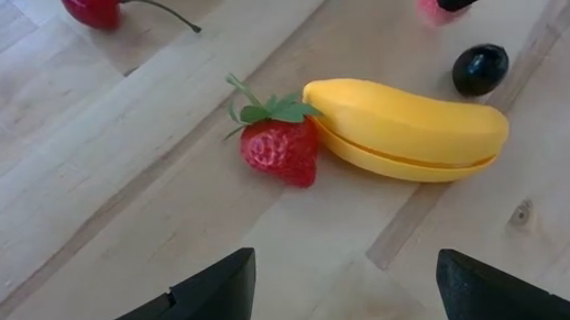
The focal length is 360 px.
The yellow banana at [406, 131] is placed, relative to the strawberry at [281, 144], to the right in this shot.
To get to the spot where the strawberry at [281, 144] is, the dark berry at [480, 68] should go, by the camera's axes, 91 mm left, 41 mm down and 34 mm back.
Vertical direction of the yellow banana at [406, 131] from the dark berry at [480, 68] in the frame: down
